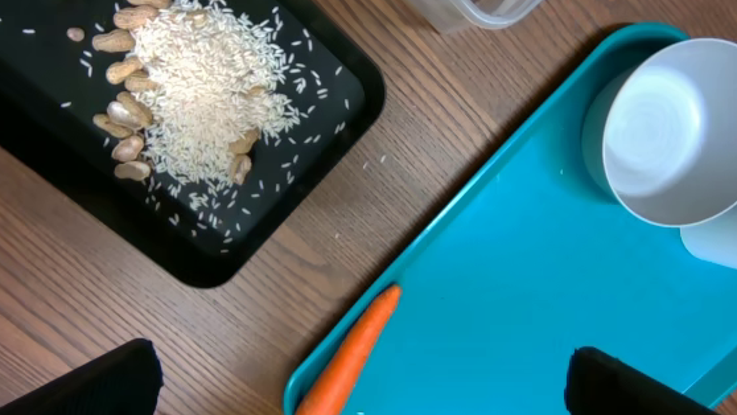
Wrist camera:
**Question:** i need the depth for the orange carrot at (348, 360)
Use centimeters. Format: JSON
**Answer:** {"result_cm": 32.0}

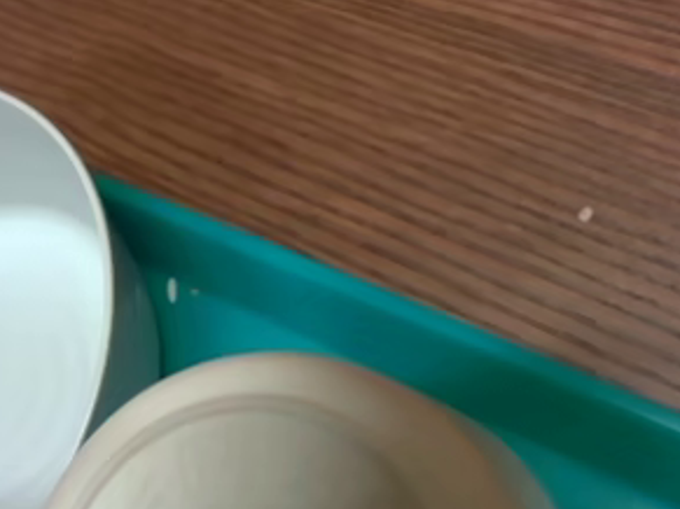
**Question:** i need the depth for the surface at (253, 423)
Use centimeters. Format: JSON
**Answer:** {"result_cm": 7.8}

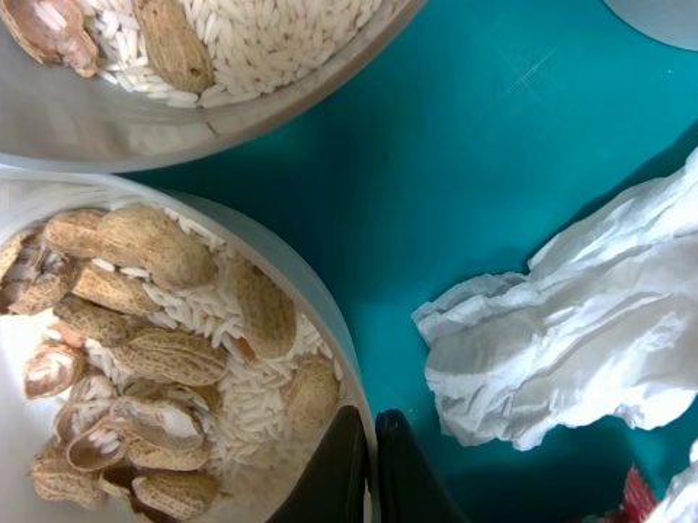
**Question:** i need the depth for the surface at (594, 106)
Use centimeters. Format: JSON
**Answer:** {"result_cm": 10.2}

